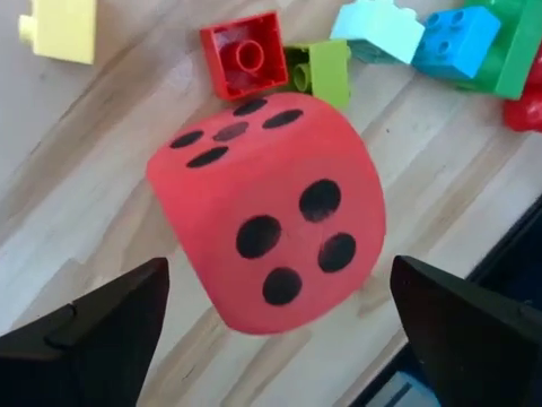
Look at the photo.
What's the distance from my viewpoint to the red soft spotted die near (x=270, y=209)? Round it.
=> 12 cm
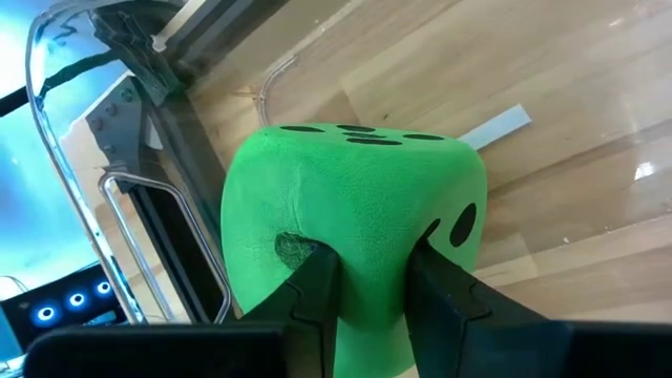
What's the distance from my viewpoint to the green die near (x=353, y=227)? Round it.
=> 9 cm
